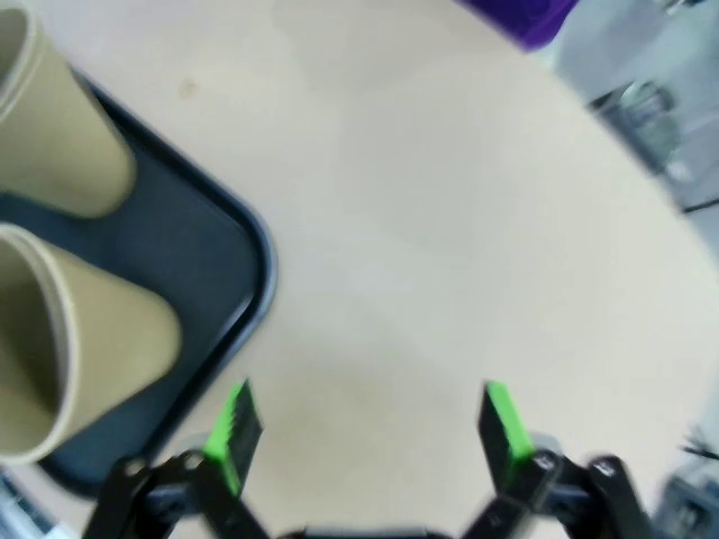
Work out how far point <103, 346> is from the camera's viewpoint. Use centimetres. 12.7 centimeters
Along the optical axis, what's the offset from point <143, 191> to point <530, 45>? Use centimetres. 24.1 centimeters
How distant is point <422, 192> from point <99, 24>? Use centimetres. 33.8 centimeters
Please tell me the depth of point <447, 327> as seen from the camera. Use centimetres. 29.0 centimeters
What's the range from the camera to point <345, 495>? Use centimetres. 26.9 centimeters
Could you estimate how far point <99, 24> is from the camera? Use centimetres. 26.5 centimeters
